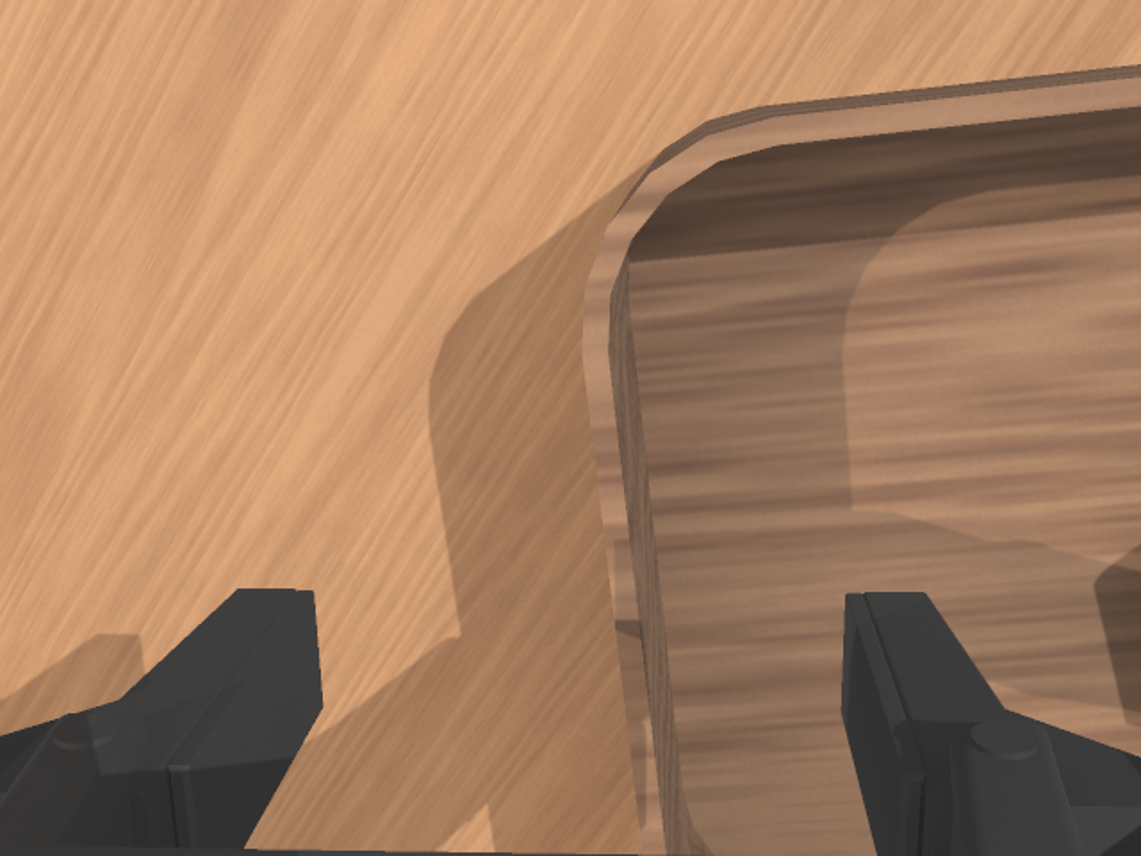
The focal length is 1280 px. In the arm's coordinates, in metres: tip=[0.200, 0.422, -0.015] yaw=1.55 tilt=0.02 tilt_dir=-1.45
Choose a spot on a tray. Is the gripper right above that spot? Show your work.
Tray: pixel (970, 407)
Where the gripper would land: (610, 507)
Offset right in the image ≈ 0.055 m
Offset up in the image ≈ 0.003 m
Image right, in the arm's axes = (cos(yaw), sin(yaw)) = (cos(1.55), sin(1.55)) = (0.021, 1.000)
Image up, in the arm's axes = (-sin(yaw), cos(yaw)) = (-1.000, 0.021)
Move = offset right × image right + offset up × image up = 0.055 × (0.021, 1.000) + 0.003 × (-1.000, 0.021) = (-0.002, 0.055) m
New position = tip + move = (0.200, 0.422) + (-0.002, 0.055) = (0.198, 0.477) m
Distance to move = √((-0.002)² + 0.055²) = 0.055 m
Lined up (within 0.02 m)? 0.055 ≥ 0.02, so no
